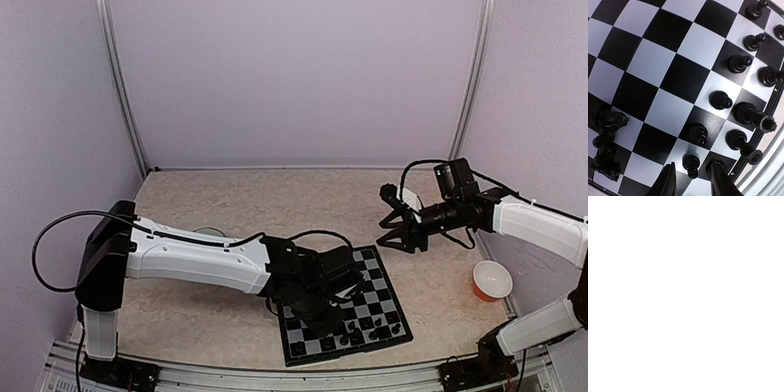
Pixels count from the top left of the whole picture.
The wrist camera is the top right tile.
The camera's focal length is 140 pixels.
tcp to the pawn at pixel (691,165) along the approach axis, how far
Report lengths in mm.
15 mm
